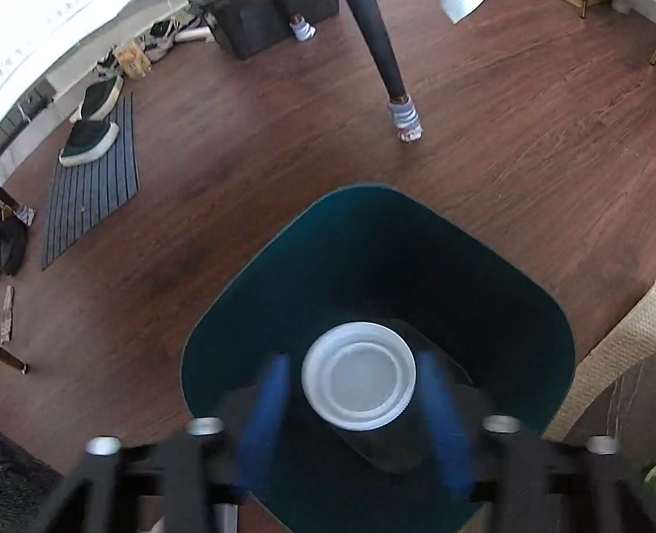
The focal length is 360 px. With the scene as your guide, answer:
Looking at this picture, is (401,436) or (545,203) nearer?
(401,436)

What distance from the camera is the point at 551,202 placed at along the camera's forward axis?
52.0 cm

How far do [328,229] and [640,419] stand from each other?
396mm

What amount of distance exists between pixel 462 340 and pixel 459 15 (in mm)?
395

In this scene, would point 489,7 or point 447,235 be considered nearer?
point 447,235

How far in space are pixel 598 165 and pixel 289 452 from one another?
709 millimetres

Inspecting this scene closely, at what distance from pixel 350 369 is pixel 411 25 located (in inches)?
40.24

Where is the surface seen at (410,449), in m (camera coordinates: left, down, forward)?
(-0.105, 0.244, 0.419)

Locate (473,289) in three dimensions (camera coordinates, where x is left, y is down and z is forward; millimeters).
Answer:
(-120, 20, 277)

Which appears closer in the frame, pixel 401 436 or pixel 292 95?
pixel 401 436

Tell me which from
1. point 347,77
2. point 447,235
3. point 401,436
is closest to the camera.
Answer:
point 447,235

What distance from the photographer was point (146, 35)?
1012 millimetres

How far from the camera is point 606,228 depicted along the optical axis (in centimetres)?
47.5

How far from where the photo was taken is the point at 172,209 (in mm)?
701

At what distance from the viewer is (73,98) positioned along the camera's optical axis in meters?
1.111

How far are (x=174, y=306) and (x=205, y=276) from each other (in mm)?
80

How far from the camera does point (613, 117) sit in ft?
1.835

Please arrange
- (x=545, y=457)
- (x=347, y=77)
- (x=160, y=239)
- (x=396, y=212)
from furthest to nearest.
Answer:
(x=347, y=77) > (x=160, y=239) > (x=396, y=212) > (x=545, y=457)

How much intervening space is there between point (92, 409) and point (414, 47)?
1.107 meters

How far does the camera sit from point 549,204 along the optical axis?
52.0cm

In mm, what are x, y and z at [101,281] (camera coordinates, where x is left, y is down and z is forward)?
(506, 33, 675)

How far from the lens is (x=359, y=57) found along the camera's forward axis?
786mm

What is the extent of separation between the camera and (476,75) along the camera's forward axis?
68.4 centimetres
